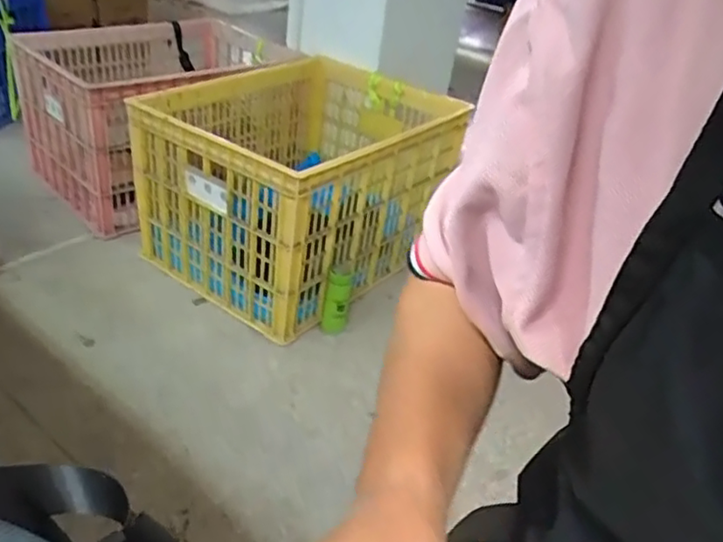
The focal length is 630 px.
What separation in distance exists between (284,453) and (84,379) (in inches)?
21.87

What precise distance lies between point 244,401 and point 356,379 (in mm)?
297

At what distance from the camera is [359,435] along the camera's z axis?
1507 millimetres

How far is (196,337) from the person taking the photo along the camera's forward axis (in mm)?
1719

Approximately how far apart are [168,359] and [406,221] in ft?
2.74

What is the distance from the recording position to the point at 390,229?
194.2cm

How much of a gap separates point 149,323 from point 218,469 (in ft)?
1.60

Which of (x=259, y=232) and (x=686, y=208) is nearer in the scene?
(x=686, y=208)

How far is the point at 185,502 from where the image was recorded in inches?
51.16

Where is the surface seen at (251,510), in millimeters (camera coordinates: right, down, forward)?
(-234, 508, 1329)

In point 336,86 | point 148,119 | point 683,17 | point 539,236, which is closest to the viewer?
point 683,17

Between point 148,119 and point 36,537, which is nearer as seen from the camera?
point 36,537

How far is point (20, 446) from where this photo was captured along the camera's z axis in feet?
4.54

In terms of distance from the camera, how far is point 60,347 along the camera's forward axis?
1.70 metres

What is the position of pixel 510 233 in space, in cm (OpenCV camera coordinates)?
(6.1, -1.5, 26.9)

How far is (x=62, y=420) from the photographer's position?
5.156 ft

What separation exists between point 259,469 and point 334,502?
0.19 meters

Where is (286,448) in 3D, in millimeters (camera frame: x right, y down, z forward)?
(-175, 411, 1454)

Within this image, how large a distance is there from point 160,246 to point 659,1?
6.286 ft

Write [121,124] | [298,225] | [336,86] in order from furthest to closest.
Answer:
[336,86], [121,124], [298,225]

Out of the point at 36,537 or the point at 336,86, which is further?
the point at 336,86

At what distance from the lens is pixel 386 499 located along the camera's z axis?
0.23 metres

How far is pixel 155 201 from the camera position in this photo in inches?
73.98
